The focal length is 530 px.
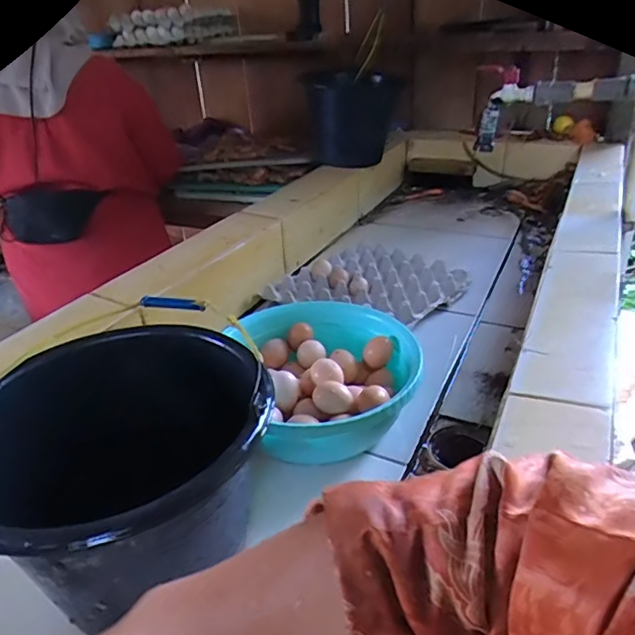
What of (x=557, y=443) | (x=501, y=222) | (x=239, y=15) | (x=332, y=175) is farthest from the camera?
(x=239, y=15)

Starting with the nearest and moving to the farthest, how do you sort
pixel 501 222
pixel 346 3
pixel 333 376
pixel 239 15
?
pixel 333 376 → pixel 501 222 → pixel 346 3 → pixel 239 15

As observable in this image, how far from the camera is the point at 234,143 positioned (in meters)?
1.585

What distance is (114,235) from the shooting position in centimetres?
138.7

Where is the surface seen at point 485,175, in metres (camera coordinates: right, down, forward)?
(0.493, -0.419, 1.565)

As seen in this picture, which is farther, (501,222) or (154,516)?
(501,222)

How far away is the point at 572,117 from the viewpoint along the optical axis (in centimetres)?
133.0

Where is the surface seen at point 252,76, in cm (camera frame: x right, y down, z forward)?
(-21.5, -79.7, 176.1)

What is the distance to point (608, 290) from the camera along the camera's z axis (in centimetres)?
70.9

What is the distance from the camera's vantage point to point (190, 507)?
407 mm

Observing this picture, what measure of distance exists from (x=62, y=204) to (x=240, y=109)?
83.4cm

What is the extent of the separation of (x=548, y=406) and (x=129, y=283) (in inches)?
24.11

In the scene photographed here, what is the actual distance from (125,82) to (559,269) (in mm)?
1039

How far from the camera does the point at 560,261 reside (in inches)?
32.05

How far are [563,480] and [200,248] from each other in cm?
80.2

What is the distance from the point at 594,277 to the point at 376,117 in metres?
0.700

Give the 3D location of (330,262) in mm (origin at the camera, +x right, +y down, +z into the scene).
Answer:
(25, -110, 1057)

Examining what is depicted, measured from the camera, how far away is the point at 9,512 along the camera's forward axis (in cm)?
47.6

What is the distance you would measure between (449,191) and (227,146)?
2.222ft

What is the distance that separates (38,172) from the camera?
124.8 centimetres

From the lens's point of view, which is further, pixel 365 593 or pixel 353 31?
pixel 353 31

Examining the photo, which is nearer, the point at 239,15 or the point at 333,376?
the point at 333,376

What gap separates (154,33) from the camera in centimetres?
155.2
